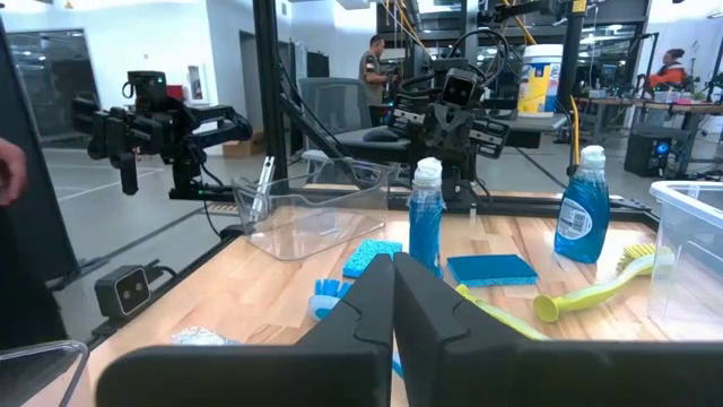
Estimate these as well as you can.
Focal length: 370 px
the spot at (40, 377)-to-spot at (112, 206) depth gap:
318.7 cm
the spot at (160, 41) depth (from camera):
491.6 cm
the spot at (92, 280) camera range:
217.3 cm
